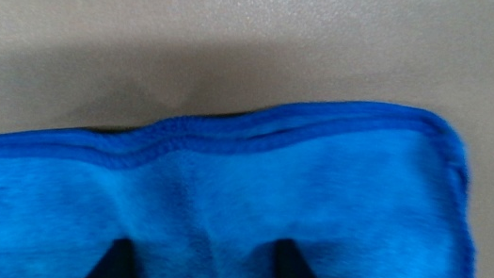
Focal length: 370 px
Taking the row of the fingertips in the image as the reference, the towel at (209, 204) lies above it.
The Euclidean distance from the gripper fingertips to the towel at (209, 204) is 0.035 m.
